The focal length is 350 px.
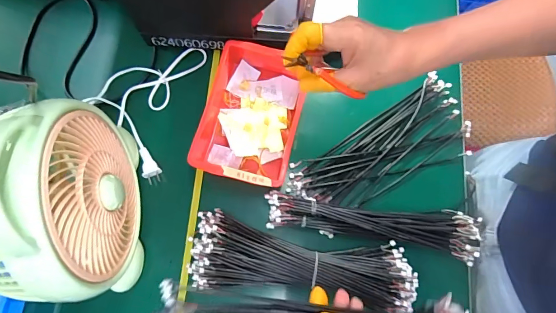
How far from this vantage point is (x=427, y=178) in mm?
521

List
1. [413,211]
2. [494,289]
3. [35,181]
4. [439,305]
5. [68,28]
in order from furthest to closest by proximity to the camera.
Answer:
[68,28] → [413,211] → [494,289] → [439,305] → [35,181]

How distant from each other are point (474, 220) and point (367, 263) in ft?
0.535

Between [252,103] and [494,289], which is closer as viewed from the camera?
[494,289]

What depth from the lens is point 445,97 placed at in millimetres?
544

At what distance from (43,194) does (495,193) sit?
1.652ft

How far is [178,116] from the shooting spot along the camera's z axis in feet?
1.816

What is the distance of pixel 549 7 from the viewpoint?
0.995ft

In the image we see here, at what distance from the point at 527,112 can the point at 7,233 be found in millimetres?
978

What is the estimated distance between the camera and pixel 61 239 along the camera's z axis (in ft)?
1.020

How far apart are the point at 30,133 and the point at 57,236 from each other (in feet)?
0.304

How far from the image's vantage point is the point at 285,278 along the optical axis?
1.512 feet

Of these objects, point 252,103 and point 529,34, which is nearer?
point 529,34

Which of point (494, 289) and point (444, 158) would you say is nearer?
point (494, 289)

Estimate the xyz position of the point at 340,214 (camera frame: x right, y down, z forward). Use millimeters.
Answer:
(88, 81, 491)

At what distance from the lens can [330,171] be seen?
0.516 m

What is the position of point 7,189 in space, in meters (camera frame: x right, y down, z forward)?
(-0.217, 0.027, 0.282)

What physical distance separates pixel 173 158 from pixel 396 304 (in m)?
0.373

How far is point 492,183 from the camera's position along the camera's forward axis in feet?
1.524

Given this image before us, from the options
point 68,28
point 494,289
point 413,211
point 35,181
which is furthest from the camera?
point 68,28

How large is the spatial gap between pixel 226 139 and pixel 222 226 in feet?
0.414

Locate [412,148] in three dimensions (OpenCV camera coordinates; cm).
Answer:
(20.3, -1.2, 53.3)

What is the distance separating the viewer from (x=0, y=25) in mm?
605
